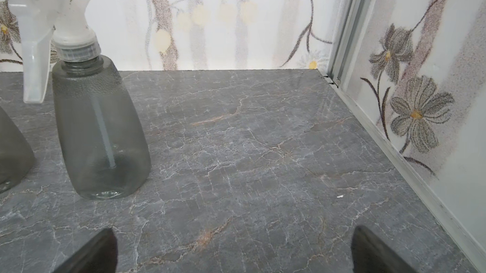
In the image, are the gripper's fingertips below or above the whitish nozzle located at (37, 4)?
Below
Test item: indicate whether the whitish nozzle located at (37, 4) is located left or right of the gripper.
Left
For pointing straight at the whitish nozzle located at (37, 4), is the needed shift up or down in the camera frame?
Up
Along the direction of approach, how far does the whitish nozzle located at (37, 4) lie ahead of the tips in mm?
87mm
